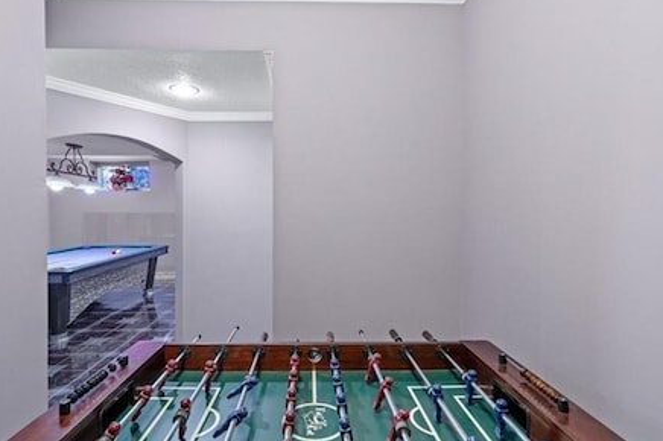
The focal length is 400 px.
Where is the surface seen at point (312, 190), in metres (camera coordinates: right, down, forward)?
(-0.12, -0.18, 2.33)

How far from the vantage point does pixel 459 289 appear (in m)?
2.42

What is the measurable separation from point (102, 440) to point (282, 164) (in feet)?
5.17

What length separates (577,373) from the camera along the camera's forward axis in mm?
1429

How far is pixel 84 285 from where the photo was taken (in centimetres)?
423

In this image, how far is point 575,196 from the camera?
1.40 meters

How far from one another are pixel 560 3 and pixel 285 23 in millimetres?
1418

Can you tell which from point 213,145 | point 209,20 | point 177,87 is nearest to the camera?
point 209,20

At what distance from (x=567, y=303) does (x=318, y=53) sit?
176 cm

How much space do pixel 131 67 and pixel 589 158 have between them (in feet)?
9.03

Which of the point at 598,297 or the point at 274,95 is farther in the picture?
the point at 274,95

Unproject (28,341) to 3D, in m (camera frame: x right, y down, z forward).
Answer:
(-1.25, 0.49, 1.61)

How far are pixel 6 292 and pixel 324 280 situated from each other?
1.50 metres

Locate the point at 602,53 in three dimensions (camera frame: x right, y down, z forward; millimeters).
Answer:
(835, -519, 1243)

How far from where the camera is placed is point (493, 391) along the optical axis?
4.56 ft

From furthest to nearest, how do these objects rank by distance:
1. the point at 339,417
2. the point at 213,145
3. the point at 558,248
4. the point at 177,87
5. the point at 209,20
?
the point at 213,145, the point at 177,87, the point at 209,20, the point at 558,248, the point at 339,417

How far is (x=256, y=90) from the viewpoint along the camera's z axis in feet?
10.5

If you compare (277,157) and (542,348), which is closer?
(542,348)

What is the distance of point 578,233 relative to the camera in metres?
1.39

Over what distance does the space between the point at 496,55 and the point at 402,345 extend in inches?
56.6

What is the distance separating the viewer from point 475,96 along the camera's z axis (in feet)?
7.19

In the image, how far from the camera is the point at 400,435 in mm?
1089

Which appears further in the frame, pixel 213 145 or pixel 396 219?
pixel 213 145
